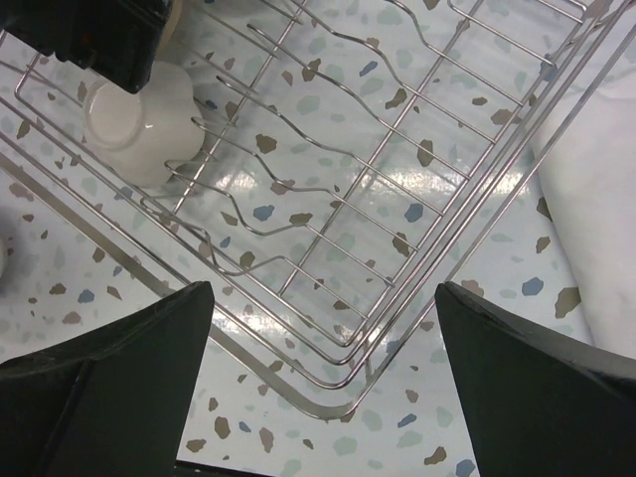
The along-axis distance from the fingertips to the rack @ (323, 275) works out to 99 millimeters.
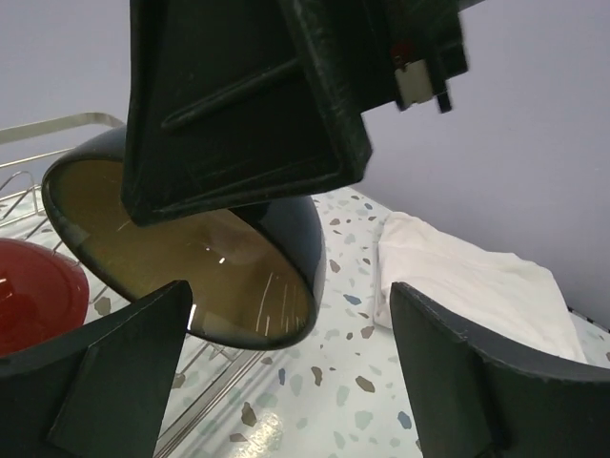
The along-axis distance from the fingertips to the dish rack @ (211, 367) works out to 49 millimeters.
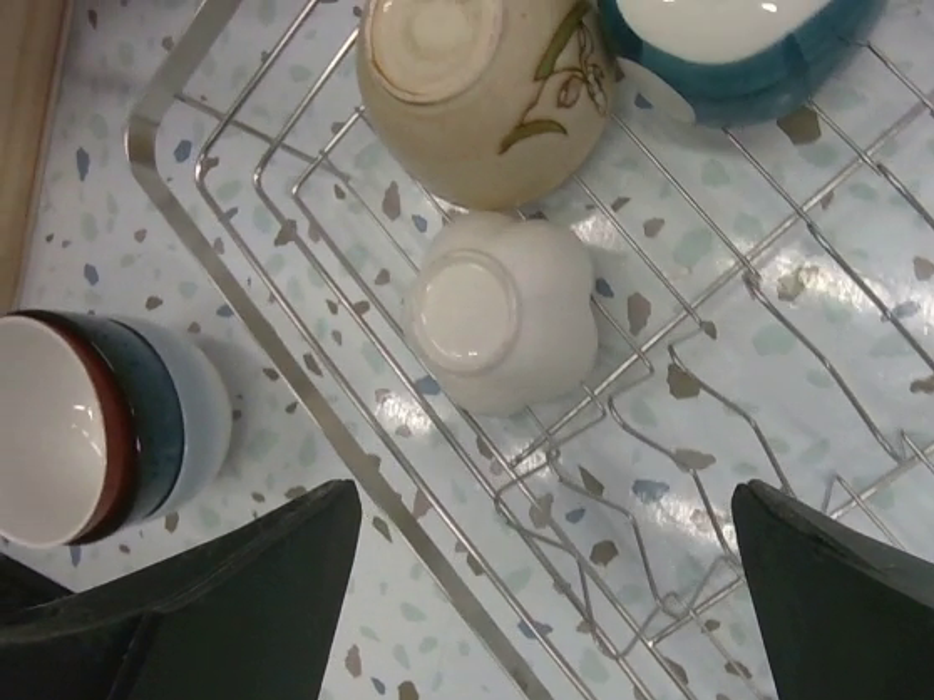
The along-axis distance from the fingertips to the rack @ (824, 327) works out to 139 millimeters.
